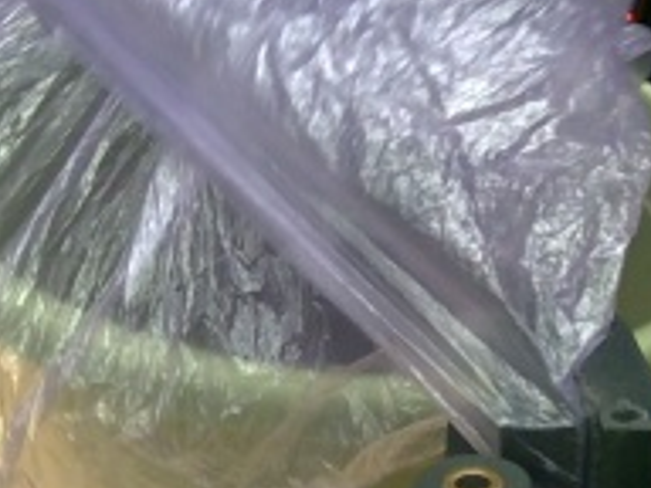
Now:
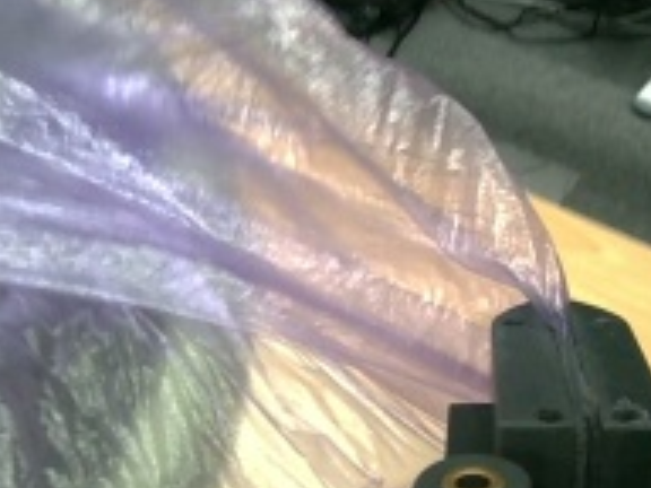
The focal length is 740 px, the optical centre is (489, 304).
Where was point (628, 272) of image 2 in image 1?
out of view
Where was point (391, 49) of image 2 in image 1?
hidden
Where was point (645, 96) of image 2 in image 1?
out of view
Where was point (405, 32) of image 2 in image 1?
hidden
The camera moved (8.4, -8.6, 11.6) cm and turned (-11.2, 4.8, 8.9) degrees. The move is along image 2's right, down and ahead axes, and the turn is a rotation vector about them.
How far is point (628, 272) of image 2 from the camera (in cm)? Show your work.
Match in image 1: out of view, so can't triangulate
Depth ≈ 38.7 cm
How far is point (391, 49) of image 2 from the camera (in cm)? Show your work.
Match in image 1: hidden, so can't triangulate
Depth ≈ 166.6 cm
